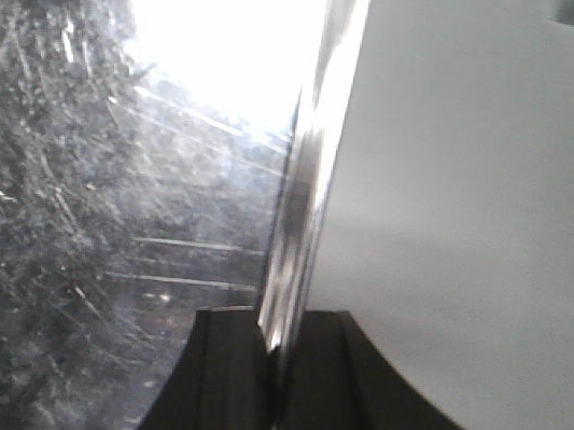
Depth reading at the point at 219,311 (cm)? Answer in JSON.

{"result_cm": 10.5}

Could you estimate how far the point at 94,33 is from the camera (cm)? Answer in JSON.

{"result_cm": 18.2}

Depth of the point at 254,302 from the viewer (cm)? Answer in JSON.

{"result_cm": 18.9}

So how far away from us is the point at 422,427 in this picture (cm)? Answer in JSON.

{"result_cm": 6.9}

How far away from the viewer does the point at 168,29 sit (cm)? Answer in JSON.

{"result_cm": 19.3}

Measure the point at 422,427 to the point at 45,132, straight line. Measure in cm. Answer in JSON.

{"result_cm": 16.3}

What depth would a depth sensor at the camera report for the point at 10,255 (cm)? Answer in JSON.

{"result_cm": 18.6}

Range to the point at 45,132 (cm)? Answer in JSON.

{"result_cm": 18.3}

